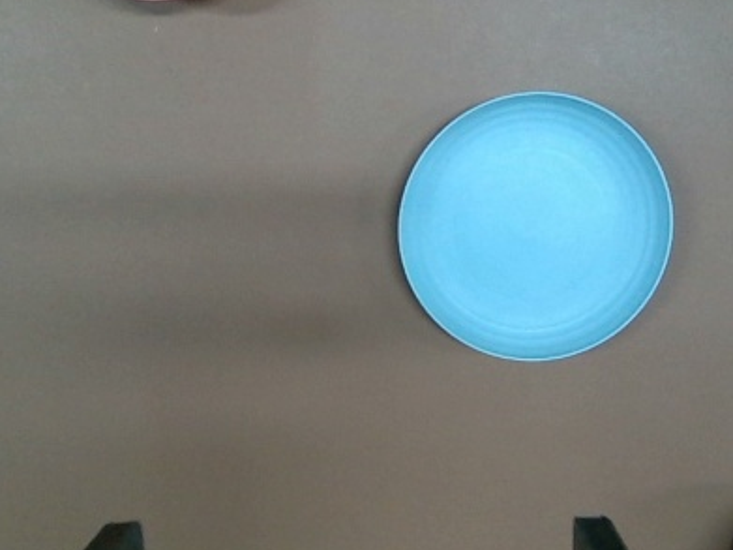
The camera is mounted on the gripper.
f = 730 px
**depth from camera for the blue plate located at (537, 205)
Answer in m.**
0.551

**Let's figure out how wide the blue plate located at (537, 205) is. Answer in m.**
0.204

